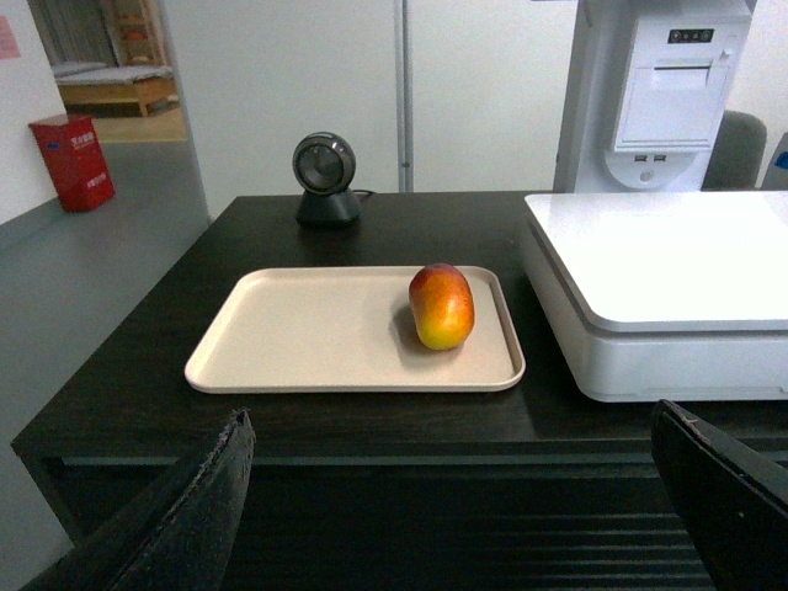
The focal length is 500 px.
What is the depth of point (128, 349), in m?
0.49
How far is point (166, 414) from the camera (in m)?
0.41
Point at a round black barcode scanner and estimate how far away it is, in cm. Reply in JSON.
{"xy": [324, 179], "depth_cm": 72.6}
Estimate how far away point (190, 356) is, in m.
0.48
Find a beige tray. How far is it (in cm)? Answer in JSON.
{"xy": [308, 334], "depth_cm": 50.0}
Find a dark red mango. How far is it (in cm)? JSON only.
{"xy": [442, 308], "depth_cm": 44.4}
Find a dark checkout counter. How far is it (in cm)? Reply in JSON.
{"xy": [160, 368], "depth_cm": 46.2}
